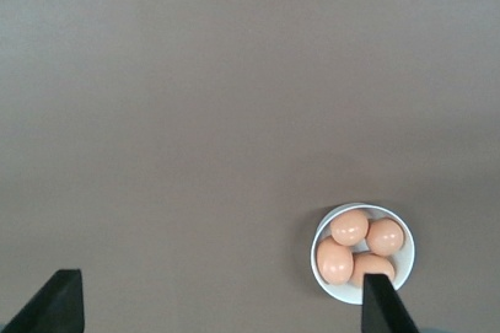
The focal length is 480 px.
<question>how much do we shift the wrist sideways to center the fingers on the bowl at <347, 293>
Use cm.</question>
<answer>About 11.6 cm to the right, I think.</answer>
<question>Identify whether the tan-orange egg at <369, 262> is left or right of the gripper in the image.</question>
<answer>That's right.</answer>
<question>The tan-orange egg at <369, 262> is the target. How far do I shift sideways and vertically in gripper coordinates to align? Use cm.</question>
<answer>The gripper should go 14.0 cm to the right and 15.5 cm down.</answer>
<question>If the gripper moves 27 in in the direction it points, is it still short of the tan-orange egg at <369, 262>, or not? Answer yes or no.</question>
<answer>no</answer>
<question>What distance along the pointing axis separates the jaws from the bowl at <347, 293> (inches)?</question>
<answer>14.2 in ahead.</answer>
